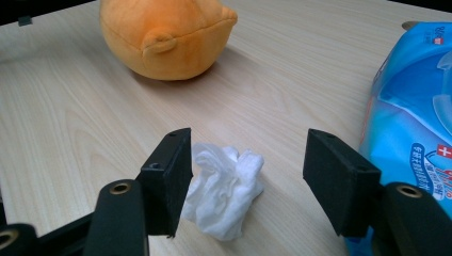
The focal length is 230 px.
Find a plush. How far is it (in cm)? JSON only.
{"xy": [166, 34], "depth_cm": 21.0}
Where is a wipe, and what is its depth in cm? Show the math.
Pixel: (225, 188)
Edge pixels: (216, 237), (231, 147)
Apparent span = sqrt((231 - 216)^2 + (237 - 147)^2) = 91 px
True span: about 6.2 cm
Depth = focal length * true span / apparent span = 230 * 6.2 / 91 = 15.7 cm
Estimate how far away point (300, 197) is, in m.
0.17
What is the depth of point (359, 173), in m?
0.07
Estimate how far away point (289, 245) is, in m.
0.14
